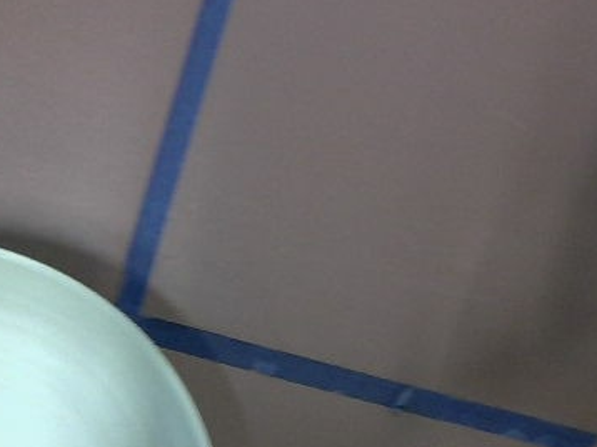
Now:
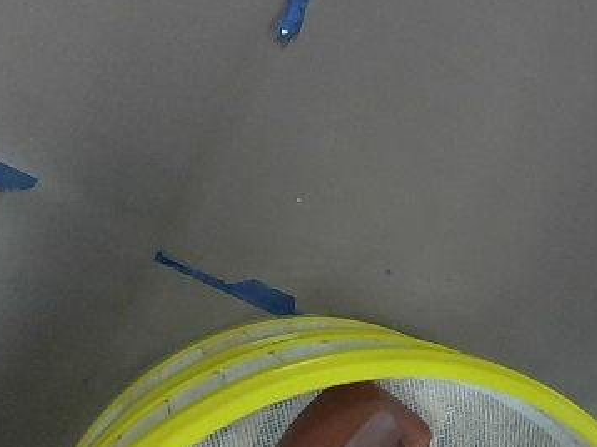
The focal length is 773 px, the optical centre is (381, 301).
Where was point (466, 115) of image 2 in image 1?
out of view
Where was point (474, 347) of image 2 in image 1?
out of view
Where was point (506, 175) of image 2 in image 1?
out of view
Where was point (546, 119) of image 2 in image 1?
out of view
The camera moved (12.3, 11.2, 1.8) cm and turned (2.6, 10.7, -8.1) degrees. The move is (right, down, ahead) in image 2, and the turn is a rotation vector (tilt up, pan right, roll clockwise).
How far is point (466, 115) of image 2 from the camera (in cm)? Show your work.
In image 1: out of view, so can't triangulate
Estimated depth ≈ 34.6 cm
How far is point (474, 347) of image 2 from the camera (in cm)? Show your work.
In image 1: out of view, so can't triangulate
Estimated depth ≈ 35.5 cm
